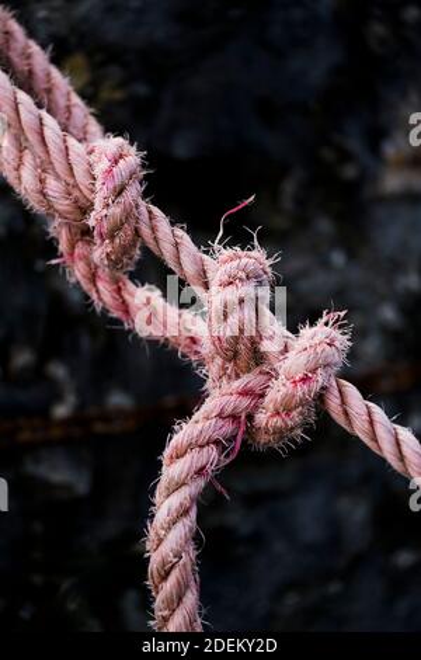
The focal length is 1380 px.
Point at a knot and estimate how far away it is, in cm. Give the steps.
Location: (265, 353)
Endpoints: (228, 250), (298, 441)
Apparent size = sqrt((298 - 228)^2 + (441 - 250)^2) = 203 px
True size: about 8.5 cm
Distance from the camera = focal length * true size / apparent size = 1380 * 8.5 / 203 = 57.8 cm
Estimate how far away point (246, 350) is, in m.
0.58
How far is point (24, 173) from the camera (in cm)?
63.4
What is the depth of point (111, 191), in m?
0.60
